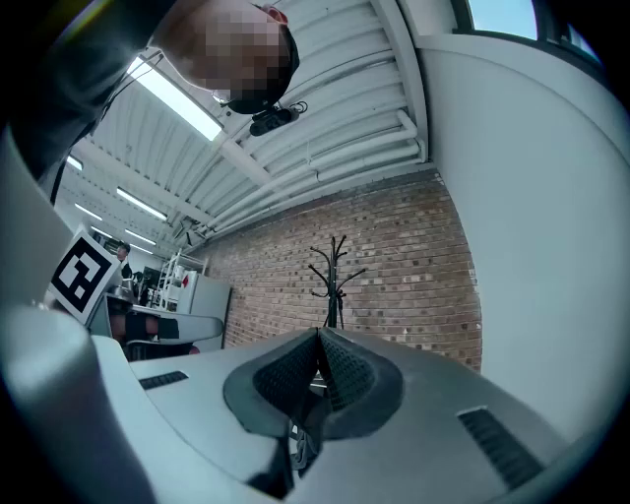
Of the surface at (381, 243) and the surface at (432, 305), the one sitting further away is the surface at (381, 243).
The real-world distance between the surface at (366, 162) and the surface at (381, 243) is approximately seventy-four centimetres.
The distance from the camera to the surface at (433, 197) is one hundred five centimetres.
